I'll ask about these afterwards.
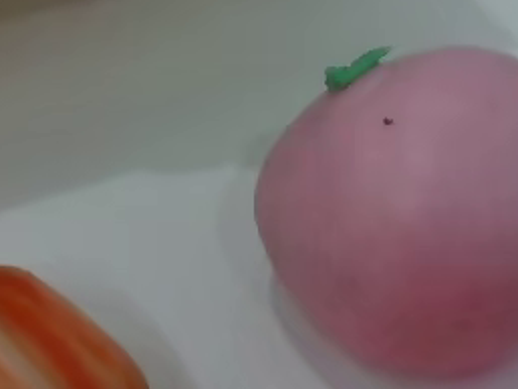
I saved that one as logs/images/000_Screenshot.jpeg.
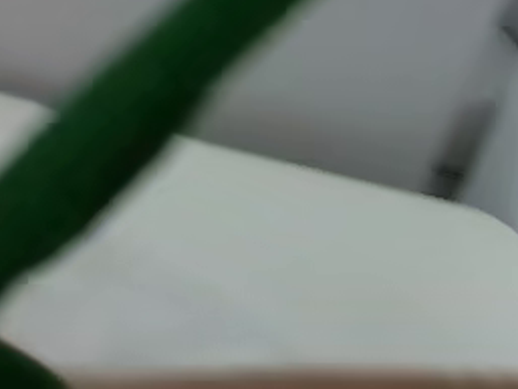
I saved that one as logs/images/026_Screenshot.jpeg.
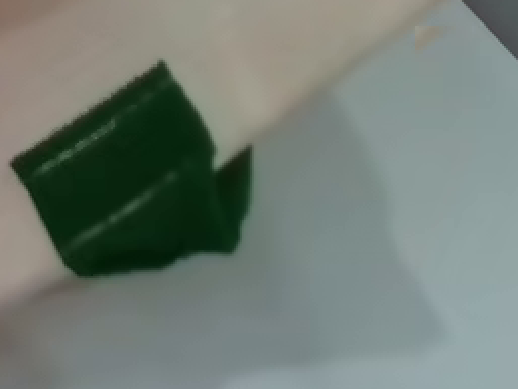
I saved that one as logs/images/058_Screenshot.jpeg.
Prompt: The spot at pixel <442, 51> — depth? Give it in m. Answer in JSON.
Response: {"answer_m": 0.363}

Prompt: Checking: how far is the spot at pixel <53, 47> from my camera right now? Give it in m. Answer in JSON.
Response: {"answer_m": 0.297}

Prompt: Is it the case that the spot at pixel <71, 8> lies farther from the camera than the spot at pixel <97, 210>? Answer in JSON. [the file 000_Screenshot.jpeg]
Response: {"answer": true}

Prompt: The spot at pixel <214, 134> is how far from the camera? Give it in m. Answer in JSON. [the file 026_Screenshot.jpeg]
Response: {"answer_m": 0.731}

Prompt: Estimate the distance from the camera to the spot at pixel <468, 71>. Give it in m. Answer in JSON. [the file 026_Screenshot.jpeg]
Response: {"answer_m": 0.751}

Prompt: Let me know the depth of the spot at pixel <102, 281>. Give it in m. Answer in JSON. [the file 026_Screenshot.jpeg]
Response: {"answer_m": 0.534}

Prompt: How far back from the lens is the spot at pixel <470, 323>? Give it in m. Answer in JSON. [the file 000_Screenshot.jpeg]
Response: {"answer_m": 0.222}

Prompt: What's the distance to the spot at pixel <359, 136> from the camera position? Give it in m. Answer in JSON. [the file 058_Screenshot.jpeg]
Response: {"answer_m": 0.329}

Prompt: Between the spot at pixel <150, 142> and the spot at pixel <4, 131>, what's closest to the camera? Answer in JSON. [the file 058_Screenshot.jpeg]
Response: {"answer": "spot at pixel <150, 142>"}

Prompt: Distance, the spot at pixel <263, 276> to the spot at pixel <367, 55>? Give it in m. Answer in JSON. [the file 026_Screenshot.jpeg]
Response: {"answer_m": 0.200}

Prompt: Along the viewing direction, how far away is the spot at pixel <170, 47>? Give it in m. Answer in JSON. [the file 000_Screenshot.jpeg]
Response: {"answer_m": 0.313}

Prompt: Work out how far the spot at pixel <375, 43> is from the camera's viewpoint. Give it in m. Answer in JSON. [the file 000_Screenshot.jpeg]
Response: {"answer_m": 0.317}

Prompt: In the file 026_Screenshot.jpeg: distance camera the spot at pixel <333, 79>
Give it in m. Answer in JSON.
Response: {"answer_m": 0.732}

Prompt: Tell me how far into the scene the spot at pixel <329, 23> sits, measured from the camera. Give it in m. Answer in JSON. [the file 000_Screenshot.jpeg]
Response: {"answer_m": 0.321}

